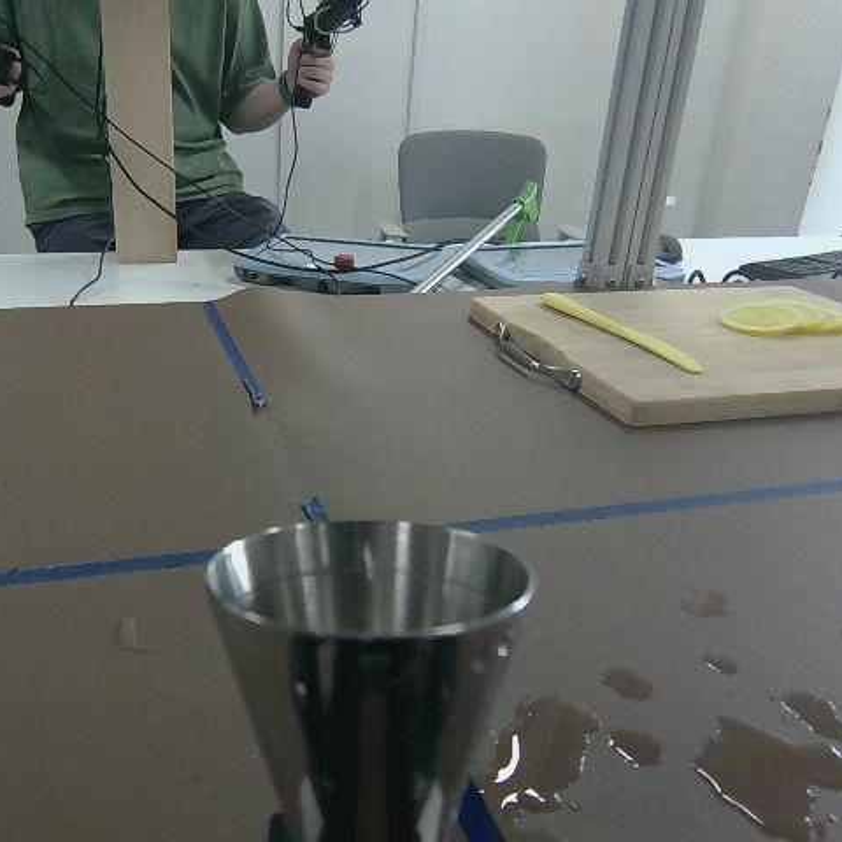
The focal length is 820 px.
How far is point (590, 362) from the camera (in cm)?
54.6
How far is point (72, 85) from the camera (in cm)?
153.3
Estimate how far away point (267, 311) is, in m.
0.69
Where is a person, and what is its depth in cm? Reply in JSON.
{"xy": [60, 132], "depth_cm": 157.0}
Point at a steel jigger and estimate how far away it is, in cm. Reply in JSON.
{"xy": [372, 677], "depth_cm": 15.0}
